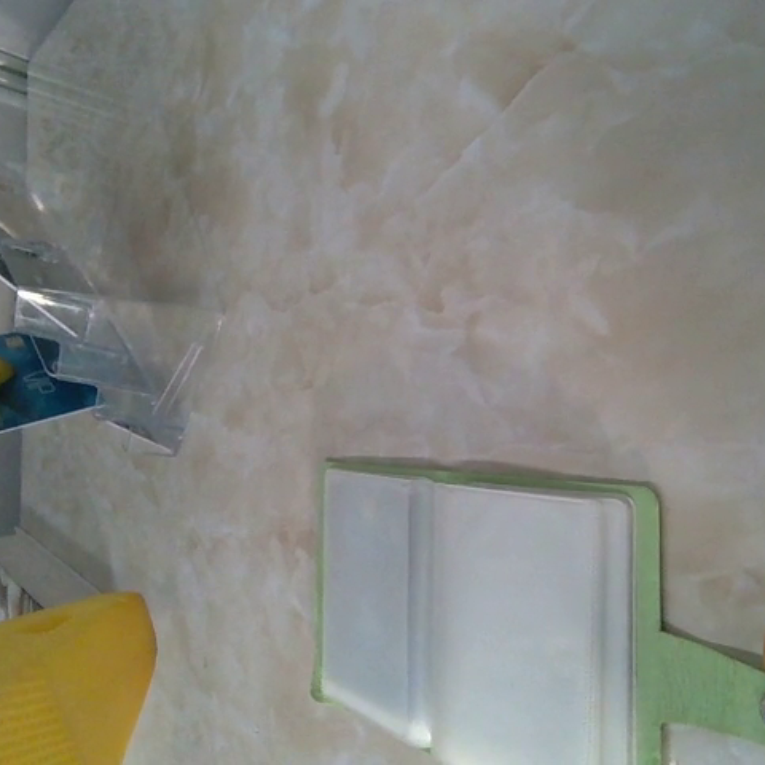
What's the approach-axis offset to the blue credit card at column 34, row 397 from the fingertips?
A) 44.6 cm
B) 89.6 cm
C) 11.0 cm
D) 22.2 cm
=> D)
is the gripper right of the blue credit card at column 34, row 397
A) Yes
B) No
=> A)
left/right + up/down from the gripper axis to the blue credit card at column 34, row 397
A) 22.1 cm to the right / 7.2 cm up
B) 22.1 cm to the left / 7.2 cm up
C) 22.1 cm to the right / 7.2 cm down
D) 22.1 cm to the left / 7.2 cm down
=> D)
